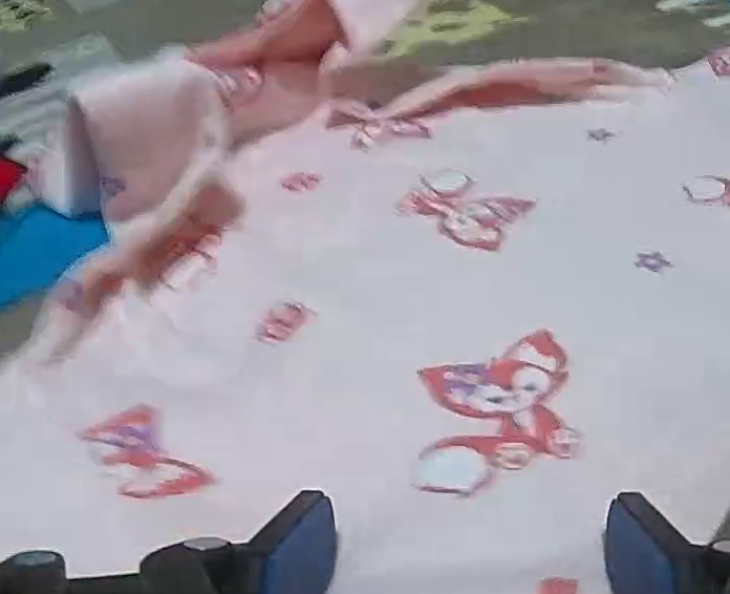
depth reading for pixel column 109, row 255	22.9 cm
pixel column 565, row 165 depth	27.9 cm
measured distance pixel column 40, row 576 to pixel column 109, row 255	15.3 cm
pixel column 724, row 353 compared to pixel column 285, row 228, nearer	Pixel column 724, row 353
pixel column 674, row 156 rearward offset from pixel column 626, row 575	15.6 cm
